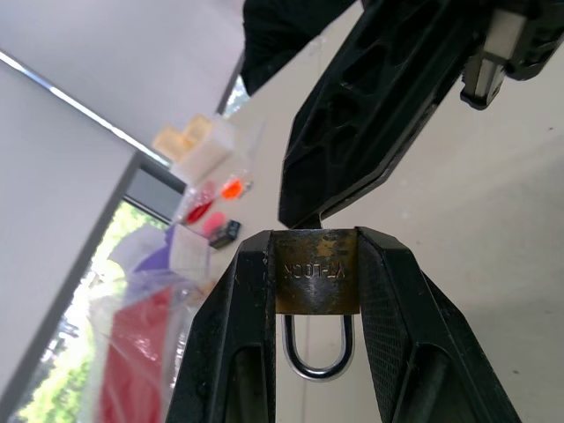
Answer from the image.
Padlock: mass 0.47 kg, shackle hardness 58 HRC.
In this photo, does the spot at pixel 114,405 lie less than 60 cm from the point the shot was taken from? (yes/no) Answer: yes
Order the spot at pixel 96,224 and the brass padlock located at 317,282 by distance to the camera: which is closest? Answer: the brass padlock located at 317,282
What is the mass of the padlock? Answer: 0.47 kg
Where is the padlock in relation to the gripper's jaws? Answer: The padlock is between the two black jaws of the gripper.
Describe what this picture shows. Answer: A black gripper holds a brass padlock with a metal shackle above a pale surface, with another black gripper-like part above it and assorted colourful items, plastic bags and a window in the blurred background.
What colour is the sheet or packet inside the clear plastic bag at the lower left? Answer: It is red.
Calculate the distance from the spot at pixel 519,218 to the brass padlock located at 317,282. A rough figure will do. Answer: approximately 16 cm
